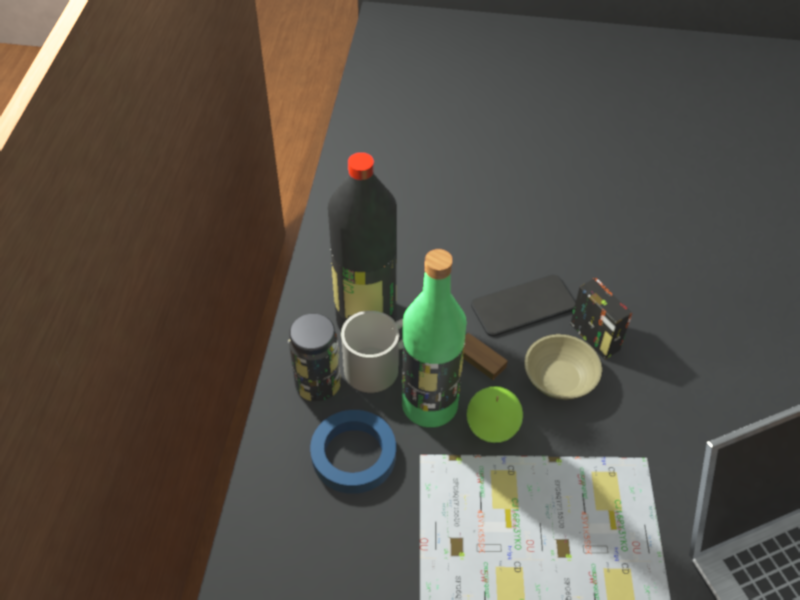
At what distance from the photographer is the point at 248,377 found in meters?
2.206

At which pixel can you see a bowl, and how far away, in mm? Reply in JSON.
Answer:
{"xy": [563, 366], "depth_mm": 1332}

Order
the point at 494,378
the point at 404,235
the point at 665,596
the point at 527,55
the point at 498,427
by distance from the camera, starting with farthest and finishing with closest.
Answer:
1. the point at 527,55
2. the point at 404,235
3. the point at 494,378
4. the point at 498,427
5. the point at 665,596

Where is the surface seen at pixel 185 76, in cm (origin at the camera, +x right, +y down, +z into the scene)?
(-35.0, -36.5, 155.1)

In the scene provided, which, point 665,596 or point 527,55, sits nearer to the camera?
point 665,596

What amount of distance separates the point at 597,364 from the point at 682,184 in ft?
1.394

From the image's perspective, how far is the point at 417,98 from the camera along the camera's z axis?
5.538 ft

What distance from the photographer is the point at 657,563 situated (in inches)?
45.62

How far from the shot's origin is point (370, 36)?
179.7cm

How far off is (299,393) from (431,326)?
0.268 m

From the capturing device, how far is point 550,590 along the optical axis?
3.730 ft

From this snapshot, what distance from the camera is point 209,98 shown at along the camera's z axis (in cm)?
169.3

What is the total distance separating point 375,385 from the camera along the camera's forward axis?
1295 millimetres

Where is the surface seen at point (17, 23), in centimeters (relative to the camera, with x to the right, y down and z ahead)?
(-116.3, -84.1, 289.2)

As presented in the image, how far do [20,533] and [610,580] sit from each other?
712mm

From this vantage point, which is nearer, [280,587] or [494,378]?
[280,587]

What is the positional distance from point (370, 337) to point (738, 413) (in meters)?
0.512

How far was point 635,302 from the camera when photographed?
1.408m
